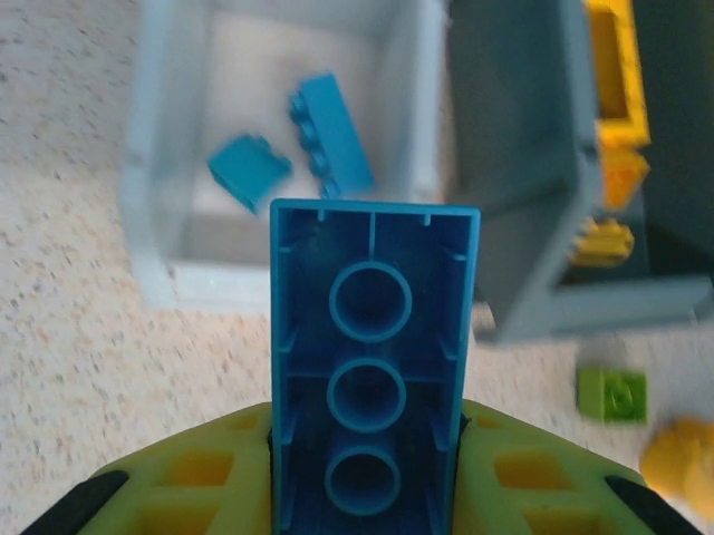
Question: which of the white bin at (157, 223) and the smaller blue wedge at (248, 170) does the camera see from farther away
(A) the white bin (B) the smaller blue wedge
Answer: (B)

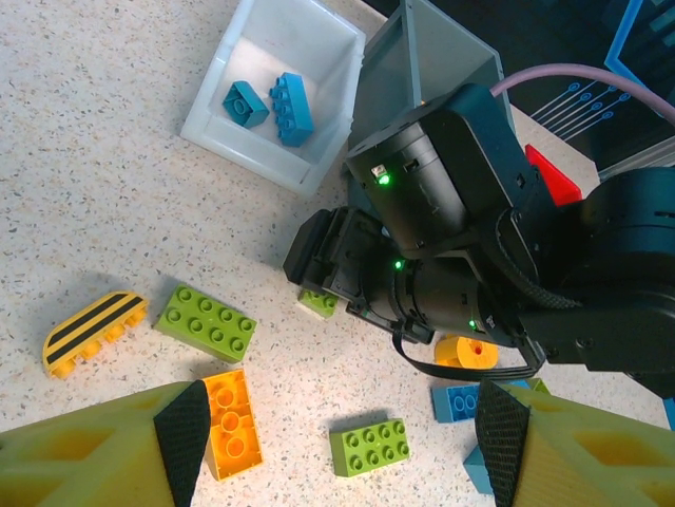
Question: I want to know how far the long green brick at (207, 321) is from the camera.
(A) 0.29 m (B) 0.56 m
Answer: (A)

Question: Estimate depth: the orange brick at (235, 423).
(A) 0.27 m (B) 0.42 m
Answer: (A)

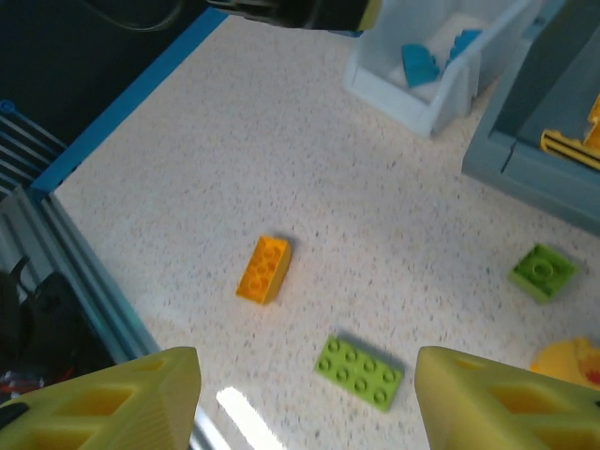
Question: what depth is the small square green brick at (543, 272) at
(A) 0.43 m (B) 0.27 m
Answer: (B)

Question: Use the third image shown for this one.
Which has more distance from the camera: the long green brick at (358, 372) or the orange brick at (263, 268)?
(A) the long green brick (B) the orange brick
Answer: (B)

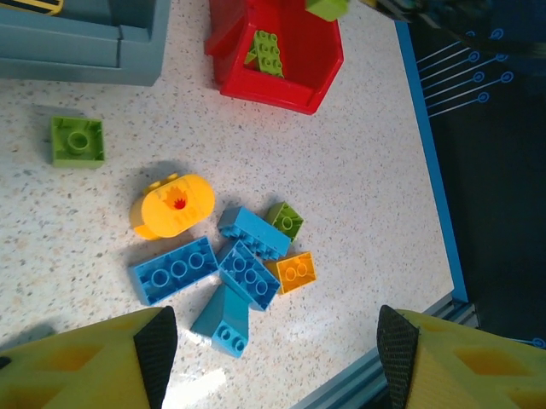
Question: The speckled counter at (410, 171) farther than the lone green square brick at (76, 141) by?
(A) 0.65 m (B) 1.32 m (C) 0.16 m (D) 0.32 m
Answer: (D)

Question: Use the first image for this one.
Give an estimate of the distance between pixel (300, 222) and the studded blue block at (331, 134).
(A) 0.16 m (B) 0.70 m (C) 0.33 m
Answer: (A)

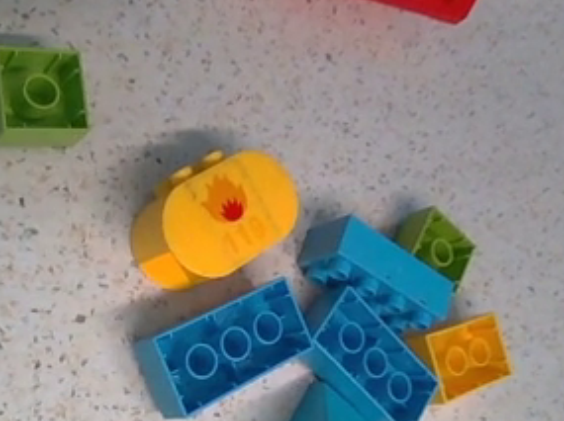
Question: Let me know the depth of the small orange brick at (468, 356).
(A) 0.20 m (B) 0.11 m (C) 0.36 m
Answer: (C)

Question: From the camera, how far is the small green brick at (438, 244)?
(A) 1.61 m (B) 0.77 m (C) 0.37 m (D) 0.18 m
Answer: (C)

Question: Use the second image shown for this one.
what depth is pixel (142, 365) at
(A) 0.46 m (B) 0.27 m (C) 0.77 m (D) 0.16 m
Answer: (B)

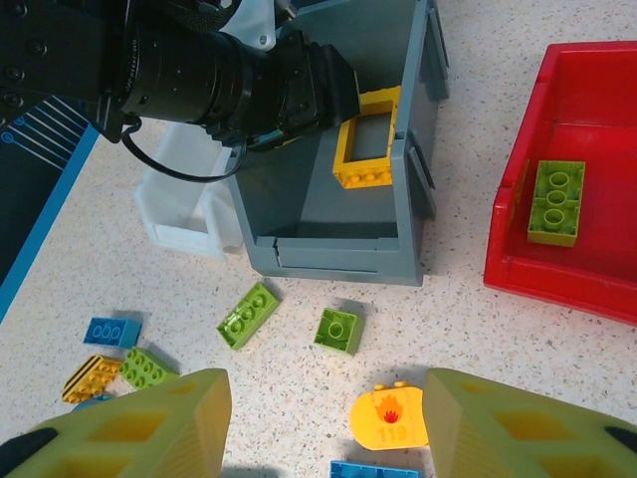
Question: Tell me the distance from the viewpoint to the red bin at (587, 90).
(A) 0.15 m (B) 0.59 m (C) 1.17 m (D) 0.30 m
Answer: (D)

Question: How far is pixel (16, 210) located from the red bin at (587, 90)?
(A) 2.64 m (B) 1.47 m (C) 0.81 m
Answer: (C)

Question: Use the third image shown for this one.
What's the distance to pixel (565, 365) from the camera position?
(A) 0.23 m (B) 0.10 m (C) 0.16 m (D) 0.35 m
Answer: (A)

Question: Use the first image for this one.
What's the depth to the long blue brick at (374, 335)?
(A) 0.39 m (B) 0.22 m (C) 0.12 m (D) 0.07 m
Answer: (D)

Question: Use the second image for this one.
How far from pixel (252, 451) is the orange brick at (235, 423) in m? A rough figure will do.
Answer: 0.02 m.

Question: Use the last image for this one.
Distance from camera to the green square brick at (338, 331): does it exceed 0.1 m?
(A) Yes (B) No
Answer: (A)

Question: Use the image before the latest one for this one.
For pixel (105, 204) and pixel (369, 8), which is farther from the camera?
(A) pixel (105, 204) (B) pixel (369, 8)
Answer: (B)

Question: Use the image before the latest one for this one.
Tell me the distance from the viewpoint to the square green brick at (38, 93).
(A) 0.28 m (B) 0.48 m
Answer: (A)

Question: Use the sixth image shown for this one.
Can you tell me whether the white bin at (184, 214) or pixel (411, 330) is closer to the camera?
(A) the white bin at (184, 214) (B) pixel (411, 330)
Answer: (B)

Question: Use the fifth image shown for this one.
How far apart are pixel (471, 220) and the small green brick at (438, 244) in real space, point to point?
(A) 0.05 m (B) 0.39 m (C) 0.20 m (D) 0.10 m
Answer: (A)

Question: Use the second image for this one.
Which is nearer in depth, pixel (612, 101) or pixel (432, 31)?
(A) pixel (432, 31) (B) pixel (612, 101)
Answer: (A)

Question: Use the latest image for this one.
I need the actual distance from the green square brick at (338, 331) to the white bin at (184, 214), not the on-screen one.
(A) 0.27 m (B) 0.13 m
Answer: (A)

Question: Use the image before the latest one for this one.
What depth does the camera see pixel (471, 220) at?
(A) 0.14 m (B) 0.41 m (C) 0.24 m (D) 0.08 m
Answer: (B)

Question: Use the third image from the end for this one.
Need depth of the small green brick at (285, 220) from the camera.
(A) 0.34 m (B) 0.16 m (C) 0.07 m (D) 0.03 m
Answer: (A)

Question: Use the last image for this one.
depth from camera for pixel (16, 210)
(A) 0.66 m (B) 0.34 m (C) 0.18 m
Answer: (A)

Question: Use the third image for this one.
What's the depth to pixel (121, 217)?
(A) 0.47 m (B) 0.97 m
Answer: (A)

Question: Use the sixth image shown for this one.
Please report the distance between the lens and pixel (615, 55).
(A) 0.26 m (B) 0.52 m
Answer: (A)

